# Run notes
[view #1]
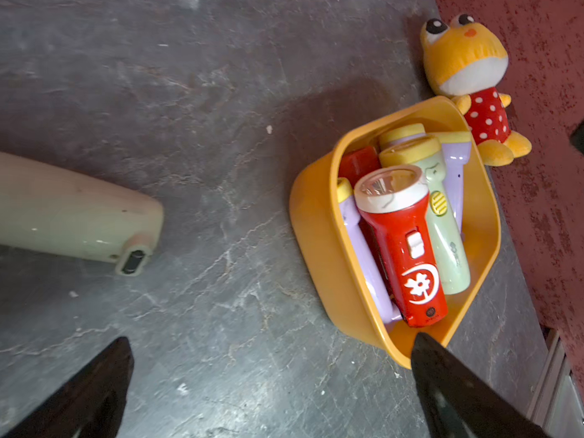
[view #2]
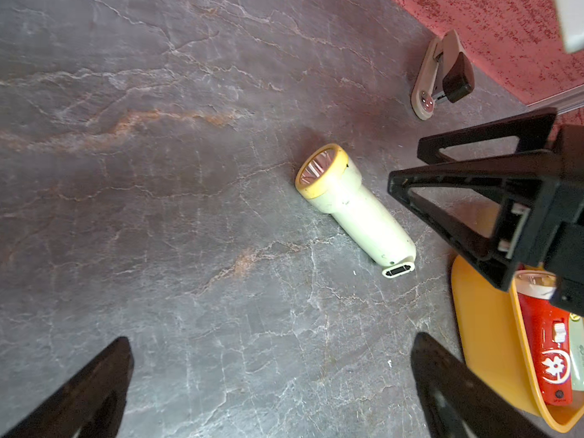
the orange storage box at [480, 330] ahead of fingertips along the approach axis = 5.0 inches
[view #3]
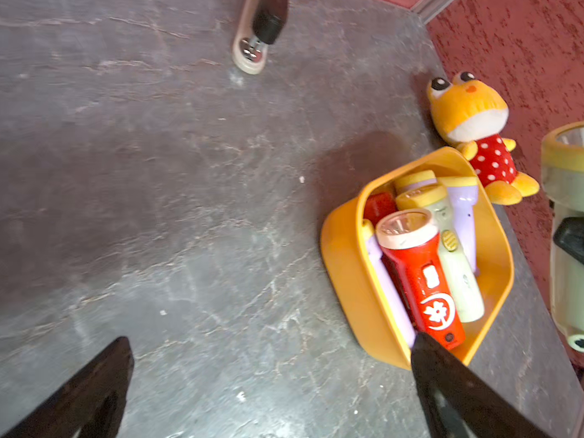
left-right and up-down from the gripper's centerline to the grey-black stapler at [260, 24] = left: 0.4 inches, up: 3.9 inches
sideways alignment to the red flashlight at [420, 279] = right: 4.9 inches
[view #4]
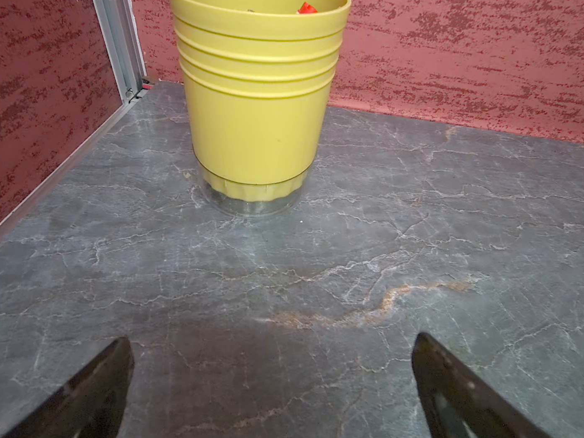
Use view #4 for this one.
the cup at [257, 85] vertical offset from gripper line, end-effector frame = up: 2.6 inches
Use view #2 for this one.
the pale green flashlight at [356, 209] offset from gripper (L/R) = right: 2.5 inches
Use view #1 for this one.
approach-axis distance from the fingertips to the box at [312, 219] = 4.2 inches
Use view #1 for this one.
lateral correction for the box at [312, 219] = right
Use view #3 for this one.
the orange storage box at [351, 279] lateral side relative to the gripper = right
